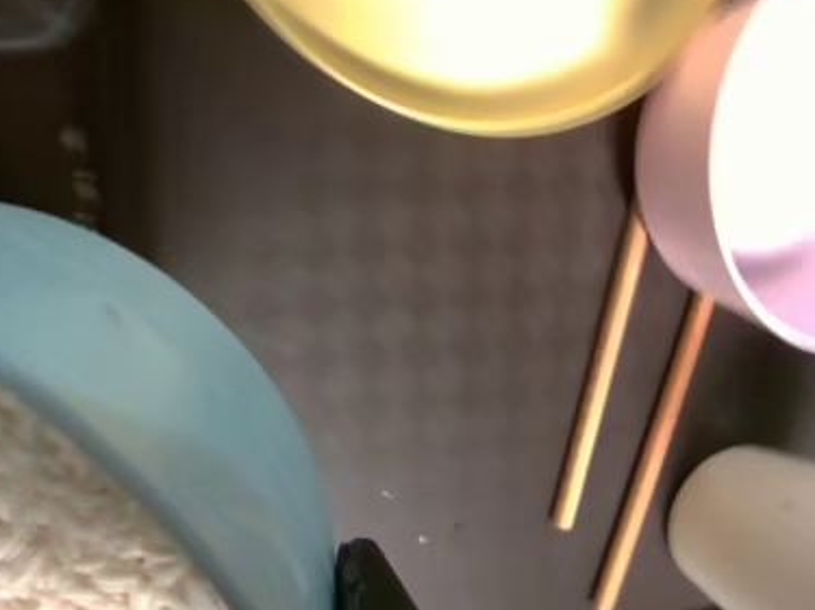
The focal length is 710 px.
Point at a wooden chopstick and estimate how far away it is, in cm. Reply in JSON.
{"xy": [635, 239], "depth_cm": 24.6}
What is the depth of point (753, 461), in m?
0.257
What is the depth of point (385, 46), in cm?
21.1
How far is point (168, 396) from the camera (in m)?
0.073
